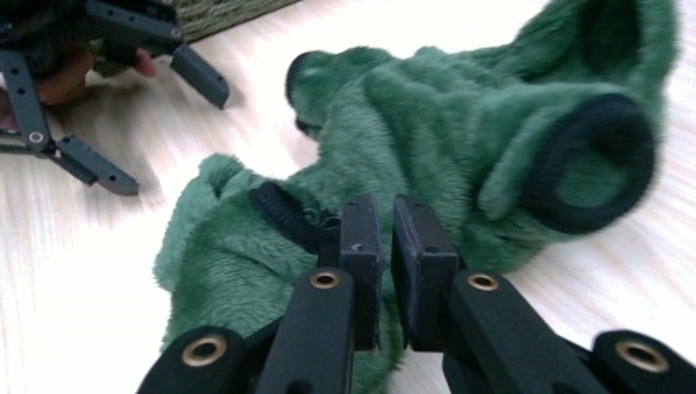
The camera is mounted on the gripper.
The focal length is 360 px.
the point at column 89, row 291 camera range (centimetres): 17
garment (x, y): column 460, row 115
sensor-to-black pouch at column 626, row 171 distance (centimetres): not found
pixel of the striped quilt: can't see any striped quilt
